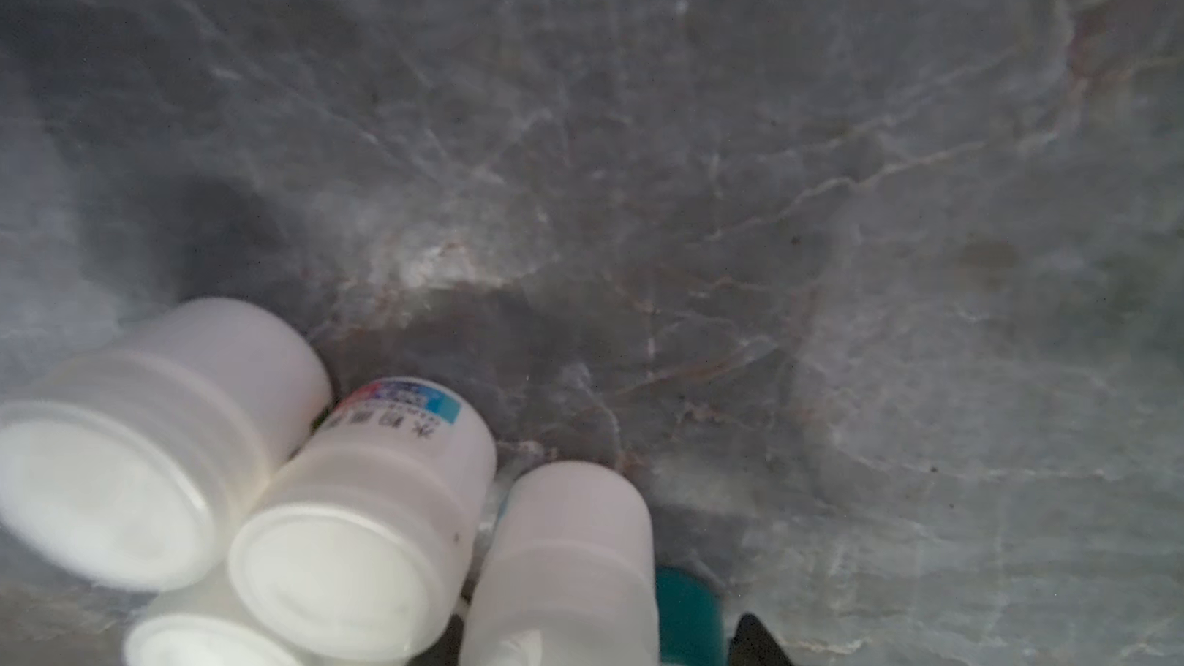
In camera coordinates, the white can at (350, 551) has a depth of 0.075 metres.
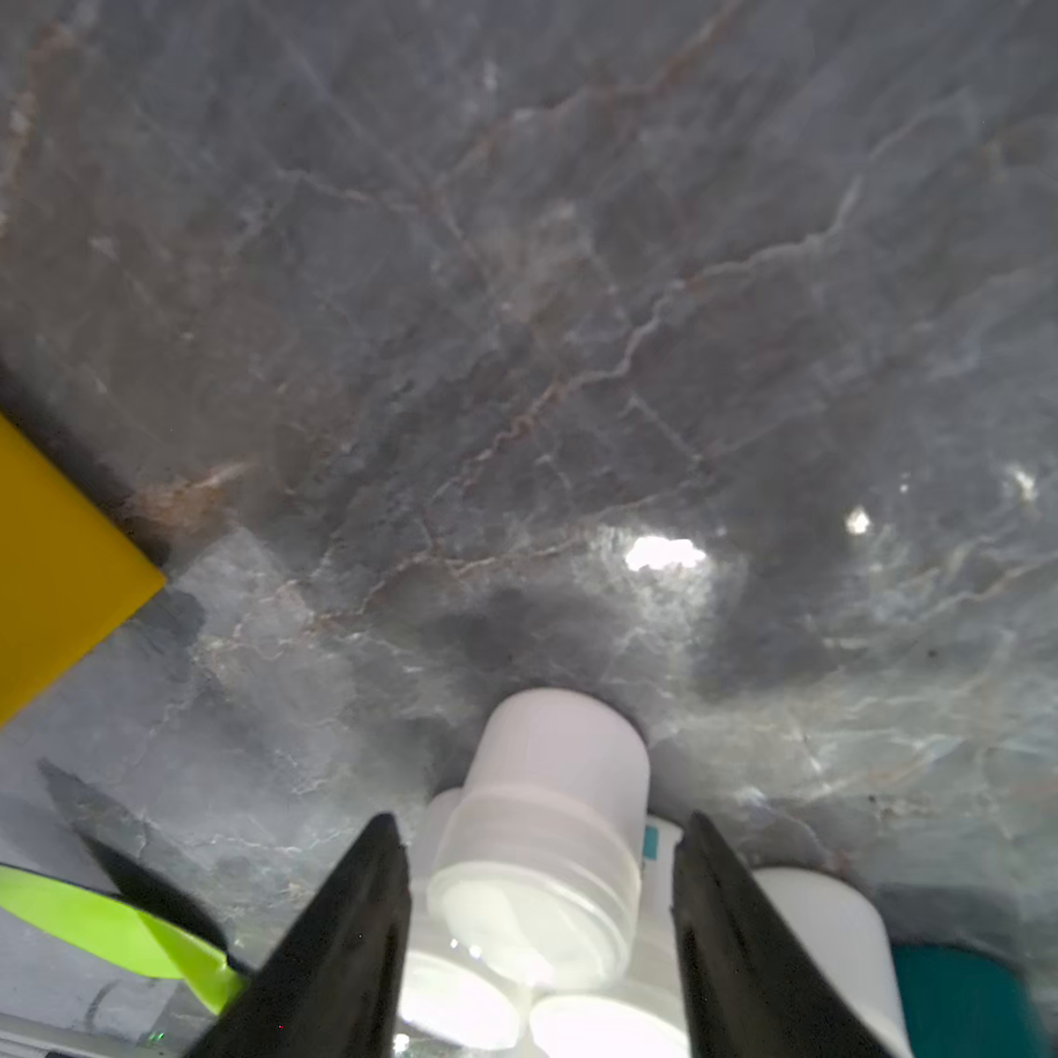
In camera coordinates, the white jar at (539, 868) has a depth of 0.087 metres.
